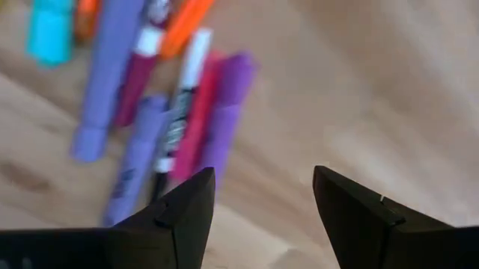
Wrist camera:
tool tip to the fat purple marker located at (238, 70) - 0.057 metres.
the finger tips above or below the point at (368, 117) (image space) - Below.
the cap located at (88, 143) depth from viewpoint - 0.143 metres.
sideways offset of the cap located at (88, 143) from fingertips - 0.103 metres to the left.
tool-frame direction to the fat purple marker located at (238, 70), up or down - Up.
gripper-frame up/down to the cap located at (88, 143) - 0.001 metres up.
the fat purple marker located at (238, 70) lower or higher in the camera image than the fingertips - Higher.
